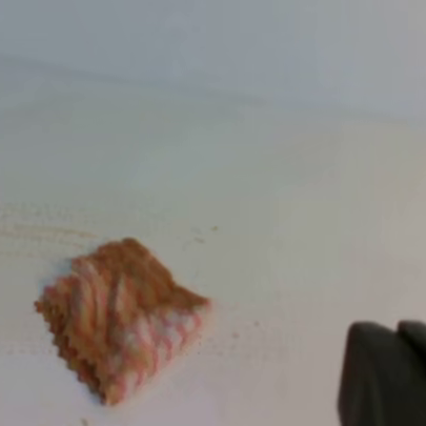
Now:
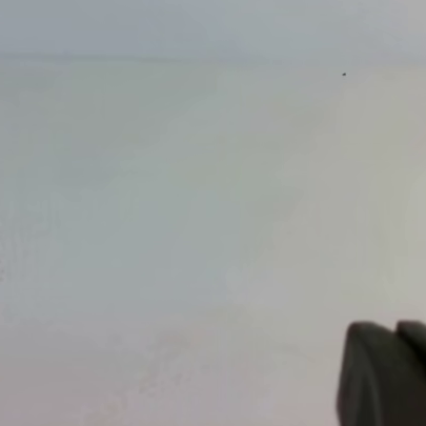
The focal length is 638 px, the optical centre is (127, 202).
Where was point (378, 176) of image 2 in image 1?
out of view
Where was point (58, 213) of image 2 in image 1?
[336, 298]
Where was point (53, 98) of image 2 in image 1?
[343, 165]
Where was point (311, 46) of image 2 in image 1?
out of view
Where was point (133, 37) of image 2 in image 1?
out of view
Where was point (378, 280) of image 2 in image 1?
out of view
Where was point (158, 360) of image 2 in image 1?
out of view
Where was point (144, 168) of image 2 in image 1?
out of view
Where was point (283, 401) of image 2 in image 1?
out of view
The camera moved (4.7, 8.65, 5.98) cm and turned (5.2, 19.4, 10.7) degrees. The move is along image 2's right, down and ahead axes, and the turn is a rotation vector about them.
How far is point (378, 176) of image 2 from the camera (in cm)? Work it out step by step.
Same point in image 1: out of view, so can't triangulate
Depth ≈ 45.9 cm
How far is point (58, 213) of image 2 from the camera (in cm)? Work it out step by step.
Same point in image 1: (336, 298)
Lens distortion: small
Without the rotation = (336, 298) rotated by (-5.2, -19.4, -10.7) degrees = (134, 332)
Disparity in y = 332 − 213 = 119 px
Pixels from centre = 332 − 202 = 130 px
Depth = (focal length × move down − pixels from centre × move ahead) ÷ disparity = (638 × 8.65 − 130 × 5.98) ÷ 119 = (5518.7 − 777.4) ÷ 119 = 4741.3 ÷ 119 = 39.8 cm
